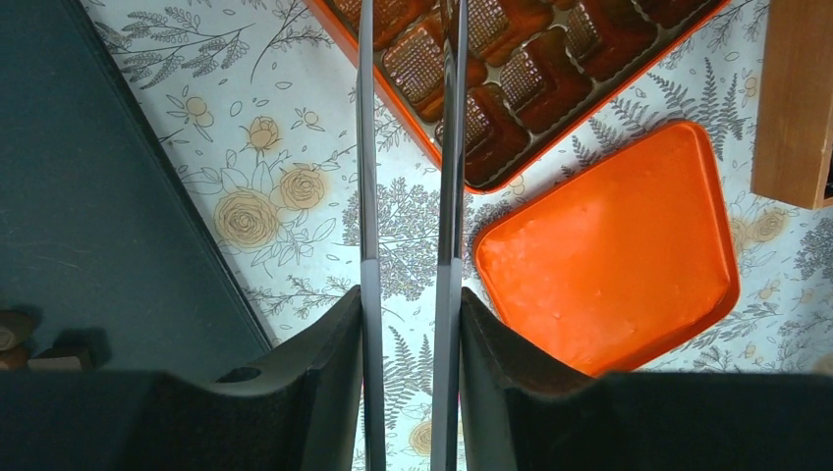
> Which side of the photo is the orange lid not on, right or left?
left
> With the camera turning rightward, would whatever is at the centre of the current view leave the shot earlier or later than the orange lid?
earlier
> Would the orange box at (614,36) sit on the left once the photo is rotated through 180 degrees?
yes
